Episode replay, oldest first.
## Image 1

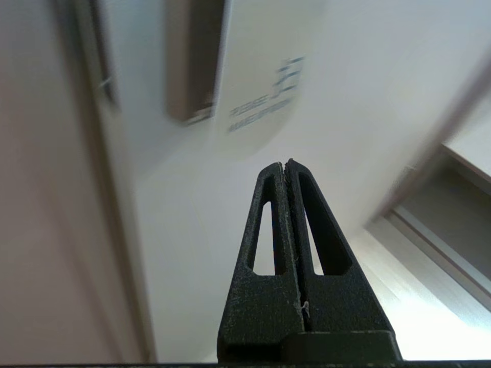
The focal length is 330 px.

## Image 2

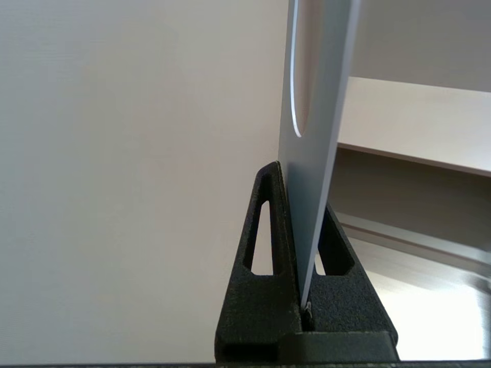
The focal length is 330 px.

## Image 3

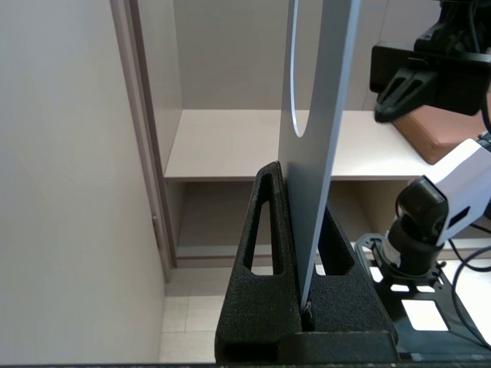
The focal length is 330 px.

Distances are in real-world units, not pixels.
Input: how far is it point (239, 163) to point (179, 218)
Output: About 33.9 cm, straight-line.
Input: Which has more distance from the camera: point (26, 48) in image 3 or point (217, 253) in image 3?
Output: It's point (217, 253) in image 3.
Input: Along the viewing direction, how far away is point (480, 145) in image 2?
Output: It's 92.6 cm away.
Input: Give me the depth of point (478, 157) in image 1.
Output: About 101.3 cm.
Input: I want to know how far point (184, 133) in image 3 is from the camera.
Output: About 117.9 cm from the camera.
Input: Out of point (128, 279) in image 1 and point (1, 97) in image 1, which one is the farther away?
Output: I think point (128, 279) in image 1.
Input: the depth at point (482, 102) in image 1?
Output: It's roughly 92.5 cm from the lens.
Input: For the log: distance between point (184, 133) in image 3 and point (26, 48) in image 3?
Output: Around 81.2 cm.
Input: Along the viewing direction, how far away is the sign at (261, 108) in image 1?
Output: I'd estimate 33.6 cm.
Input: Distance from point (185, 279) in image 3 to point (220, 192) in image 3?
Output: The distance is about 41.5 cm.
